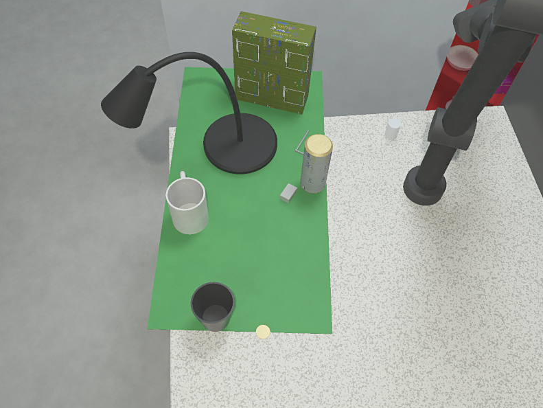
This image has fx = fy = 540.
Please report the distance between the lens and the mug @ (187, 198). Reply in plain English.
The depth of the mug @ (187, 198) is 107.1 cm.
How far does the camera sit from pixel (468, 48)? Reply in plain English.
Along the camera's viewing axis, pixel (468, 48) is 210.7 cm out.
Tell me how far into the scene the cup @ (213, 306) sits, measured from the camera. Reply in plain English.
The depth of the cup @ (213, 306) is 97.5 cm.
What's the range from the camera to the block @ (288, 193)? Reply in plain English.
The camera's distance to the block @ (288, 193) comes out to 109.0 cm.
